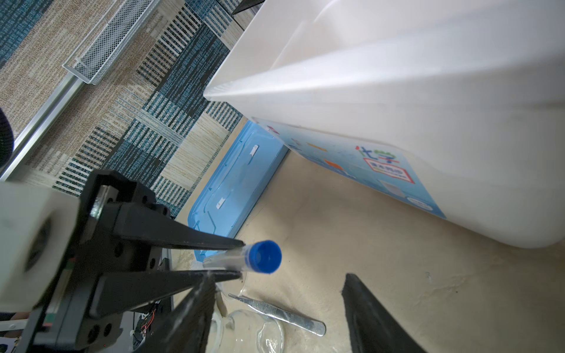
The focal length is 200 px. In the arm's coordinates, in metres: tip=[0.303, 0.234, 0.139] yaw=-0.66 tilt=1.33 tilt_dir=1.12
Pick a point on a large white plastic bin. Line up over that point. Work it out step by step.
Large white plastic bin: pixel (415, 93)
Going straight down, the gripper lands at: (379, 326)
Error right in the picture ≈ 0.077 m
Error up in the picture ≈ 0.008 m
Picture right, in the arm's axes = (cos(yaw), sin(yaw)) = (cos(-0.66), sin(-0.66)) = (0.790, -0.613)
Picture up, in the arm's axes = (-sin(yaw), cos(yaw)) = (0.613, 0.790)
Move = error right × picture right + error up × picture up = 0.077 × (0.790, -0.613) + 0.008 × (0.613, 0.790) = (0.066, -0.041) m
Target = tip + move = (0.303, 0.234) + (0.066, -0.041) = (0.369, 0.193) m
Length of the move = √(0.066² + (-0.041)²) = 0.078 m
Lined up before the move (within 0.02 m)? 0.078 ≥ 0.02, so no
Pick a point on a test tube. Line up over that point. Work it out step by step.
Test tube: pixel (259, 256)
Going straight down, the gripper lands at: (379, 326)
Error right in the picture ≈ -0.006 m
Error up in the picture ≈ 0.014 m
Picture right, in the arm's axes = (cos(yaw), sin(yaw)) = (cos(-0.66), sin(-0.66)) = (0.790, -0.613)
Picture up, in the arm's axes = (-sin(yaw), cos(yaw)) = (0.613, 0.790)
Move = error right × picture right + error up × picture up = -0.006 × (0.790, -0.613) + 0.014 × (0.613, 0.790) = (0.004, 0.015) m
Target = tip + move = (0.303, 0.234) + (0.004, 0.015) = (0.307, 0.249) m
Length of the move = √(0.004² + 0.015²) = 0.016 m
Lined up before the move (within 0.02 m)? 0.016 < 0.02, so yes
